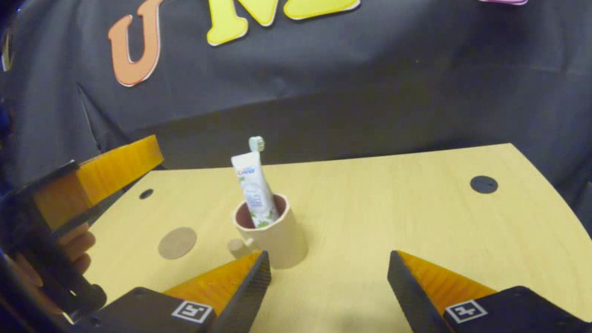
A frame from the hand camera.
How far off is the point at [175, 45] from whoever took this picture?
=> Approximately 20.0 inches.
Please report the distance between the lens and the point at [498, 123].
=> Approximately 15.6 inches.
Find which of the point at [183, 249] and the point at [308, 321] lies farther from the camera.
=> The point at [183, 249].
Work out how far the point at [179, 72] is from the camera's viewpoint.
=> Approximately 21.4 inches.
